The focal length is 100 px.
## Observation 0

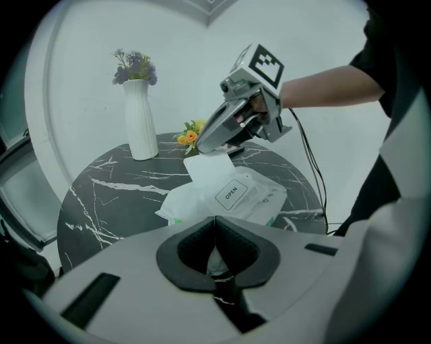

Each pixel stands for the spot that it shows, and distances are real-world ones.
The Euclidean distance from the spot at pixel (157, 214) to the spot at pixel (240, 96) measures 0.22 meters.
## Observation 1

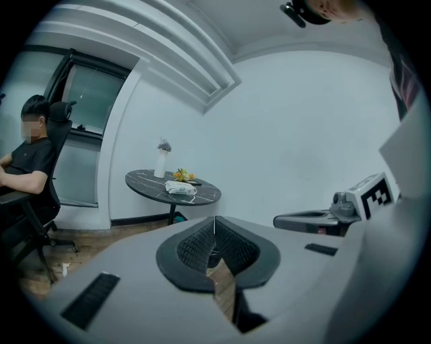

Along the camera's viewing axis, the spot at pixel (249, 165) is 0.88 meters out.
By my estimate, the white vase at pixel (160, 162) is 0.80 meters from the camera.
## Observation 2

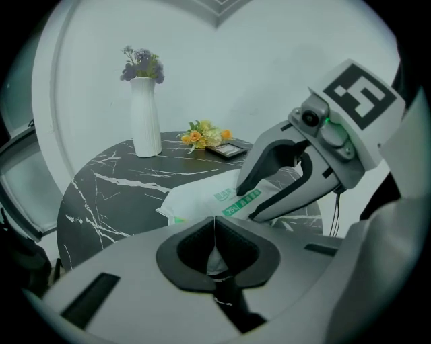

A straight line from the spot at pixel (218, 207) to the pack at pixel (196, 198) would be 0.03 meters long.
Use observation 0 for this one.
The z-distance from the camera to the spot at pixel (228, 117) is 0.13 meters.
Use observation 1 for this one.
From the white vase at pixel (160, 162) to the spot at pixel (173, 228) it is 0.84 meters.
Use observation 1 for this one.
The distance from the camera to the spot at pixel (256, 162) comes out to 0.84 meters.
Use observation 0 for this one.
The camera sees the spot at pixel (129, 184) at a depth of 0.19 meters.
